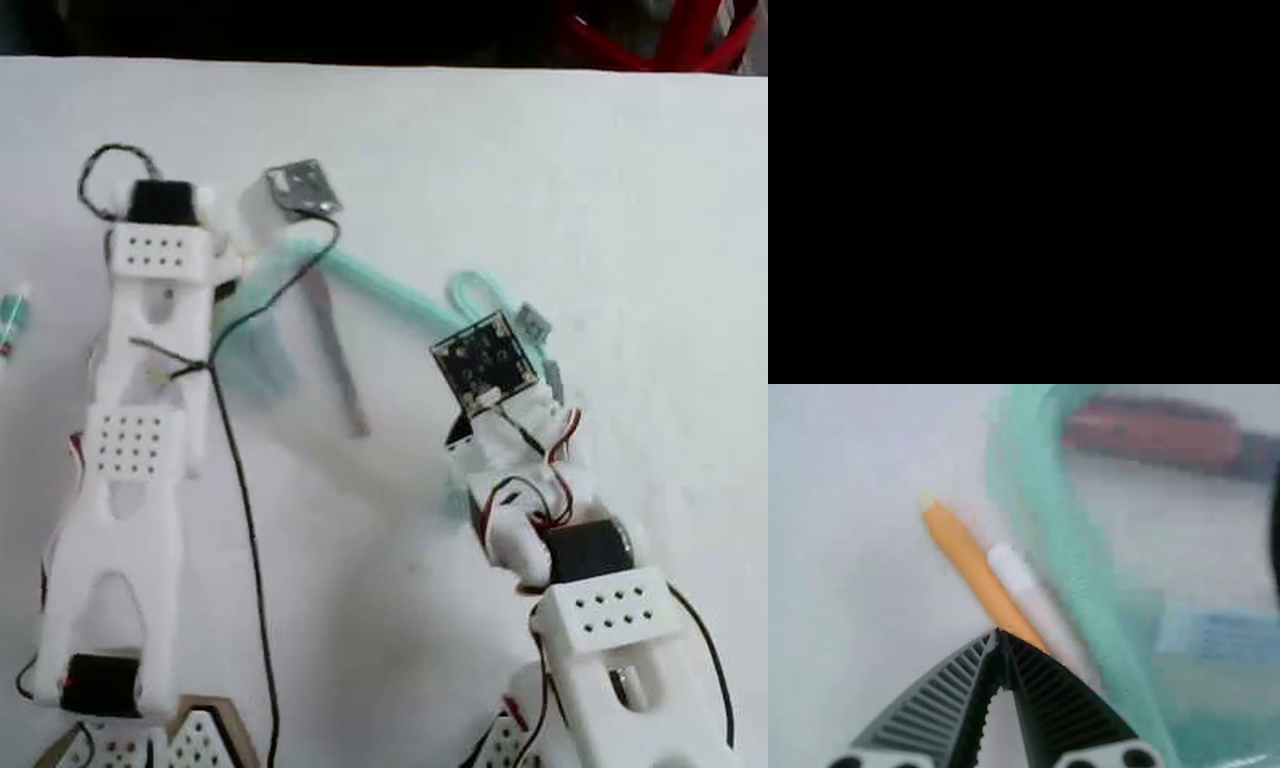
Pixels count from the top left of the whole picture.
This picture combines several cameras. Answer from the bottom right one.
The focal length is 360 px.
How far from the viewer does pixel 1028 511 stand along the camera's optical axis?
11.4 cm

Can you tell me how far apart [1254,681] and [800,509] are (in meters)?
0.162

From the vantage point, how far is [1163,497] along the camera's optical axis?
104mm

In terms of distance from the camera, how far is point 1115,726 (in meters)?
0.085

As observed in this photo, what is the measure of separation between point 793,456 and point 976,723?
0.350 ft

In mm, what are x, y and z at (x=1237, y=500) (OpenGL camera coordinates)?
(59, 21, -100)

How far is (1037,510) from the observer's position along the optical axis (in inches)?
4.44

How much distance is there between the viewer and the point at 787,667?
15.0 cm

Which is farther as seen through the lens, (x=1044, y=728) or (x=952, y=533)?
(x=952, y=533)

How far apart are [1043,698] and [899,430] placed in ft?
0.298

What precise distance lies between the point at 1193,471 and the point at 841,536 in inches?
4.56

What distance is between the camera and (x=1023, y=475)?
0.111 meters

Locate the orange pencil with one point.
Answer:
(964, 564)

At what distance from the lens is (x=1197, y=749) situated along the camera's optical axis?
0.406ft

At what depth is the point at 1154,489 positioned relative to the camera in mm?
104

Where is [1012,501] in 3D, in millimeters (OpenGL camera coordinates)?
(-4, 24, -114)
